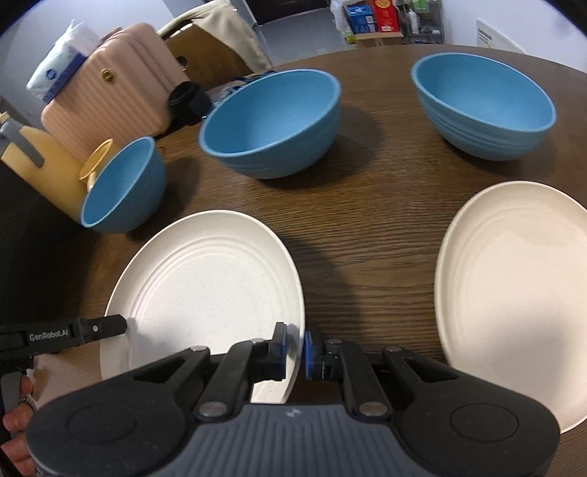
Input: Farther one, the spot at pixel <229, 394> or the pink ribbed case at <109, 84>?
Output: the pink ribbed case at <109, 84>
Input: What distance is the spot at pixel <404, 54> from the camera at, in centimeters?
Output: 33.2 centimeters
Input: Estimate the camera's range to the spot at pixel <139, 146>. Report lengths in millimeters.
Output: 326 millimeters
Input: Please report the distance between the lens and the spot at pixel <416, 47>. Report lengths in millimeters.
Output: 337 millimeters
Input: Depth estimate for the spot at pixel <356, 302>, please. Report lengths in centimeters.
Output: 20.2 centimeters
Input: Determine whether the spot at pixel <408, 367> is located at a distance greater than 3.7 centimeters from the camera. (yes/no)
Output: yes
